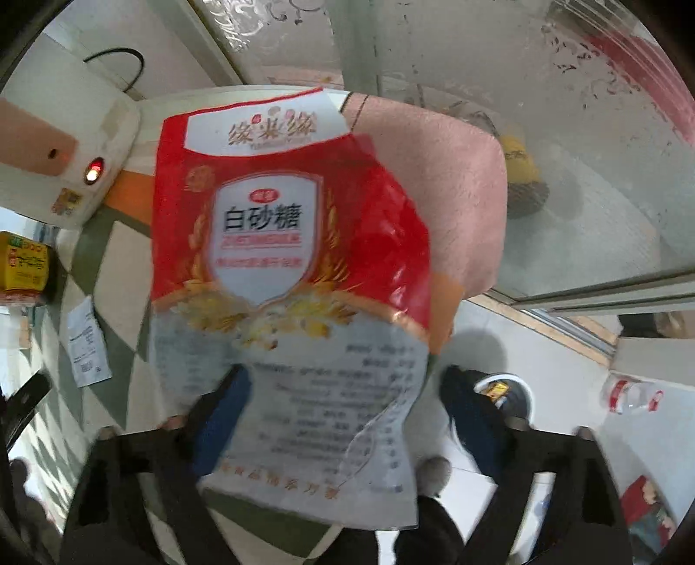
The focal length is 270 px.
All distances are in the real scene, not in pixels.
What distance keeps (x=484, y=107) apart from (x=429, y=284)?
0.24 meters

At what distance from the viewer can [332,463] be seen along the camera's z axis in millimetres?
107

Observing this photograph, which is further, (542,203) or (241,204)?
(542,203)

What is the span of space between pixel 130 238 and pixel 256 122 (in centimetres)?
11.9

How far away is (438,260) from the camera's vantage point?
11.3cm

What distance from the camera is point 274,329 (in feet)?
0.38

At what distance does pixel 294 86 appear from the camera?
5.24 inches

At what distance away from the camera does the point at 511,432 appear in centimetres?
7.0

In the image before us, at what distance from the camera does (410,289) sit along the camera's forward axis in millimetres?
111

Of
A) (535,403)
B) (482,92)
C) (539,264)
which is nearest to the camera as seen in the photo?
(482,92)

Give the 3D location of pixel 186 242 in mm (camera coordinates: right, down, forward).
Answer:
(-85, -28, 125)

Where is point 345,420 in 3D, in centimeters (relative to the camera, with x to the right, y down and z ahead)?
(0.0, 5.5, 10.9)

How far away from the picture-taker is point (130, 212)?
145 mm

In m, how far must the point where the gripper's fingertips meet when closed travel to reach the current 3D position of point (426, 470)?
0.94

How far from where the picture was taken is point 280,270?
0.12 metres

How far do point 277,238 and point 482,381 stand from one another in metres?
0.66

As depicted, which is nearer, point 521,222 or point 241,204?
point 241,204

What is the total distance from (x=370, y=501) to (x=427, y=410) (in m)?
0.85

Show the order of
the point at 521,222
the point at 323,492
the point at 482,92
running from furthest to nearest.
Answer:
the point at 521,222, the point at 482,92, the point at 323,492

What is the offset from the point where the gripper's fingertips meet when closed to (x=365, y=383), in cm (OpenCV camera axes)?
(0.8, 0.1, -2.0)

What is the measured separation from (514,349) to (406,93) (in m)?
0.91

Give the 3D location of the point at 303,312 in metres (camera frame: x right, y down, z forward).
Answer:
(-0.018, 0.008, 0.115)

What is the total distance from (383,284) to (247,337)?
6.6 cm

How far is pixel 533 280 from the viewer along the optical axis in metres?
0.56

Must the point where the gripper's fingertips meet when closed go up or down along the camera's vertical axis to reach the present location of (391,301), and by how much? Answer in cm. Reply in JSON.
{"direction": "up", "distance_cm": 3.4}

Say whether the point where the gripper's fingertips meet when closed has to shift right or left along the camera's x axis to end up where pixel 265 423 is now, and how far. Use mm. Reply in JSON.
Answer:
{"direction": "left", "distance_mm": 39}
